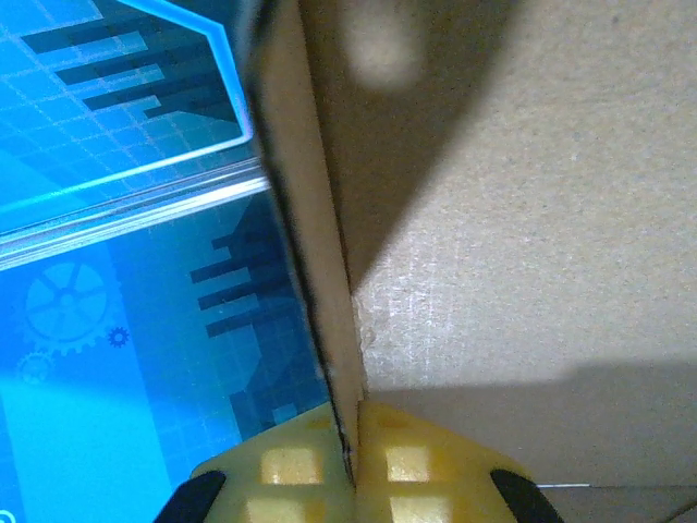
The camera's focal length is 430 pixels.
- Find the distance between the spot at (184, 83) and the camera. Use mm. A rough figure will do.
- 446 mm
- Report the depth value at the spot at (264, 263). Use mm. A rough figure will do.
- 661 mm
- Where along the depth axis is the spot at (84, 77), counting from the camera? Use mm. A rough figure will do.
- 396 mm
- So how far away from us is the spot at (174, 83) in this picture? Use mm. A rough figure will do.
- 442 mm
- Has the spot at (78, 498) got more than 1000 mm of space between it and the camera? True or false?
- False
